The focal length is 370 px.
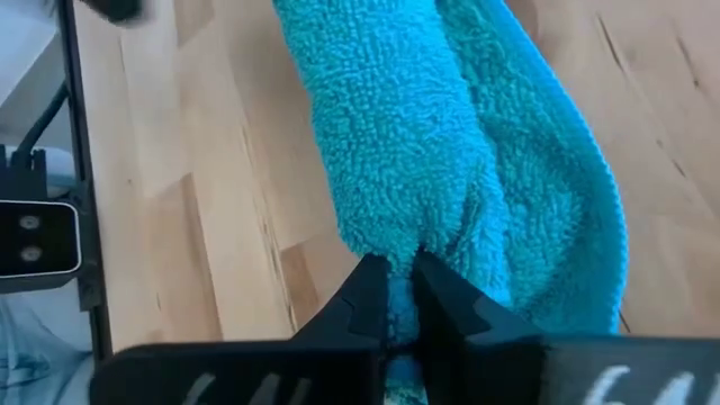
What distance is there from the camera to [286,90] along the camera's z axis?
0.14 metres

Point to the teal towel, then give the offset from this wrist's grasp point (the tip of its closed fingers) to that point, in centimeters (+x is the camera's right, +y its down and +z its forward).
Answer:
(433, 243), offset (0.9, -0.8, -0.8)

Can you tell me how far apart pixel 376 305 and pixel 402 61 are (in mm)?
74

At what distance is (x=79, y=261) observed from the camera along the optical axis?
196 mm

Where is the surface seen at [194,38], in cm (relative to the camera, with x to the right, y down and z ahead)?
(-8.1, -8.0, 17.5)

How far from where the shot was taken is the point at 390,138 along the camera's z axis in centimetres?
10.6

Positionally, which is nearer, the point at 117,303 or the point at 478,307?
the point at 478,307

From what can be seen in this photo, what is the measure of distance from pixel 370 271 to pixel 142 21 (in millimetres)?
201

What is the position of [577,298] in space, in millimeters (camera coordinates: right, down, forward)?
(55, 24, 92)

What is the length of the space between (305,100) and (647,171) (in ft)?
0.36

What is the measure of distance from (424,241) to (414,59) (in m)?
0.05

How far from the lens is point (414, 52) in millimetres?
110

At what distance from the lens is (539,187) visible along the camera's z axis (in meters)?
0.10

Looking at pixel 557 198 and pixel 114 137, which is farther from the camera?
pixel 114 137

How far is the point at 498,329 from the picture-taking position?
0.06 meters

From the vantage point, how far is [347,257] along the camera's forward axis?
125 millimetres

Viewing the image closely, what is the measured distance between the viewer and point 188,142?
17.0cm

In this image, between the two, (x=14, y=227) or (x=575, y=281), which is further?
(x=14, y=227)
